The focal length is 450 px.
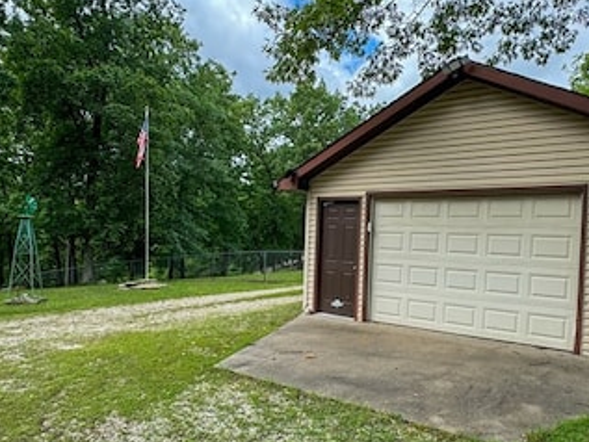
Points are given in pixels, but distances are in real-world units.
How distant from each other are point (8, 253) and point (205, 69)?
526 inches

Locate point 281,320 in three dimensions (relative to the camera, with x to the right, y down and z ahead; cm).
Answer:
(-23, 177, 775)

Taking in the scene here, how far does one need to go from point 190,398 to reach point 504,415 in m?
2.81

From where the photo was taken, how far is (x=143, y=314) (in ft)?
28.7

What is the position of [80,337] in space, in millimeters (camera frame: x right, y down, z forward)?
(-3250, 1793, 6734)

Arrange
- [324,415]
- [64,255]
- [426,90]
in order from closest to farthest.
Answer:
[324,415]
[426,90]
[64,255]

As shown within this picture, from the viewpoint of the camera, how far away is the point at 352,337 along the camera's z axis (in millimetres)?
6461

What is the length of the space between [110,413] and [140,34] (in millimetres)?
16232

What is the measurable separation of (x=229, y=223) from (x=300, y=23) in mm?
19013

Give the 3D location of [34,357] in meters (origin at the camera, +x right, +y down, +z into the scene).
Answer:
(-3.28, 1.75, 5.57)

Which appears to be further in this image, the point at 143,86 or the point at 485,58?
the point at 143,86

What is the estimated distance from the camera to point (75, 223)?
664 inches

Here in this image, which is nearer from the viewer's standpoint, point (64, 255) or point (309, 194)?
point (309, 194)

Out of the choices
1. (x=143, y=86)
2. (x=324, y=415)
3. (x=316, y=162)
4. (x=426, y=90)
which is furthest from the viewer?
(x=143, y=86)

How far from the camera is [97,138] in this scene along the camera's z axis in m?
17.0

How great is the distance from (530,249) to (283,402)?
13.2 feet

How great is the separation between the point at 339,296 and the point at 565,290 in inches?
135

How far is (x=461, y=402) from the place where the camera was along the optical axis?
4034mm

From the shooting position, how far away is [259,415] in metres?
3.78

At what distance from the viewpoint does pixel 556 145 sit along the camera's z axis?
19.4 ft

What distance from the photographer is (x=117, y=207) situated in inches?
670

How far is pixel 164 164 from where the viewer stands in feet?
56.8

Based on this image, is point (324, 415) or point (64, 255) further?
point (64, 255)
